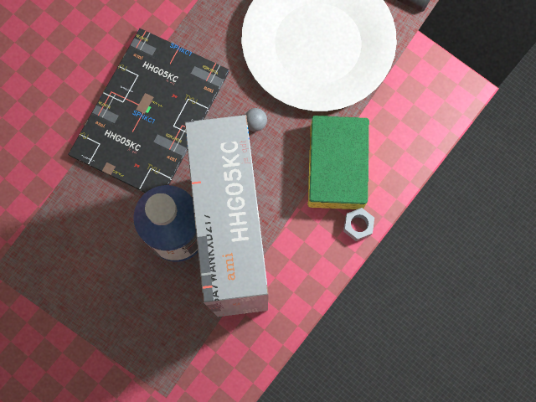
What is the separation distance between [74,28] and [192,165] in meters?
0.352

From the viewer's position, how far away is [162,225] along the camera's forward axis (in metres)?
0.754

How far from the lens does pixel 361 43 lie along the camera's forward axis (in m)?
0.928

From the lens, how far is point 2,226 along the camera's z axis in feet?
2.894

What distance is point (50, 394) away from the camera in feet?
2.762

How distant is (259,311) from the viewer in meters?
0.852

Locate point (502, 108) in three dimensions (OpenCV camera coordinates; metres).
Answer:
(0.587, -0.232, 1.888)

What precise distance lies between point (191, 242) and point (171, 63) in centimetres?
24.3

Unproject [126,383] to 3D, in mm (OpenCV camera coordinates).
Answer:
(-159, 204, 845)

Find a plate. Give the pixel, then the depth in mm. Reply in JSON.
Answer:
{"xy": [319, 49], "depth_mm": 926}

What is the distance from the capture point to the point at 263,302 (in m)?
0.745

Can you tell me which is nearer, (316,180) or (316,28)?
(316,180)

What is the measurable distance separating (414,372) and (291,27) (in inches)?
42.06

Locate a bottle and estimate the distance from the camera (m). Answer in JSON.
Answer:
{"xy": [167, 223], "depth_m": 0.747}

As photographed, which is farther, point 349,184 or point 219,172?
point 349,184

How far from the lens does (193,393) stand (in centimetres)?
84.2

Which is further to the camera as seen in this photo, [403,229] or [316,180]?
[403,229]

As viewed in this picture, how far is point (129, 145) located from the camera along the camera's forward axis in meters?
0.894

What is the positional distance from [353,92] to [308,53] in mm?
77
